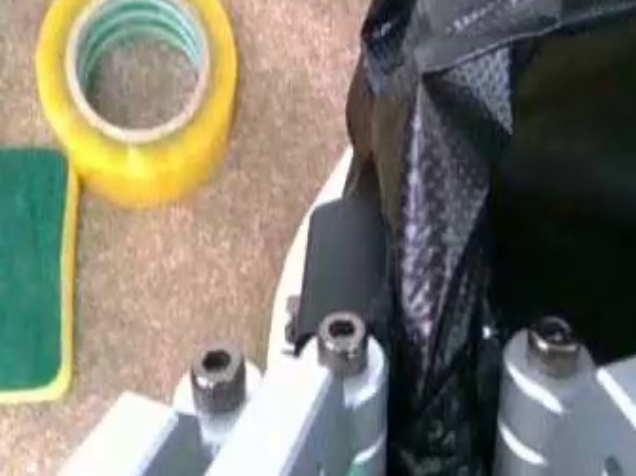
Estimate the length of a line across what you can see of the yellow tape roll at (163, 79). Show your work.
Physical span ≈ 12.1 cm
Endpoints: (37, 79), (236, 79)
Span in pixels = 236 − 37 = 199 px
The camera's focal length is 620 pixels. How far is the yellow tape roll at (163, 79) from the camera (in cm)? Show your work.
Depth = focal length × physical span ÷ span in pixels = 620 × 12.1 ÷ 199 = 37.7 cm
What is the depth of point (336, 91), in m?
0.452
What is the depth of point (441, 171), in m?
0.100
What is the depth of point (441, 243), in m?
0.097
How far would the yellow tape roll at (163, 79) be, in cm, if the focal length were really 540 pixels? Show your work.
Depth = focal length × physical span ÷ span in pixels = 540 × 12.1 ÷ 199 = 32.8 cm
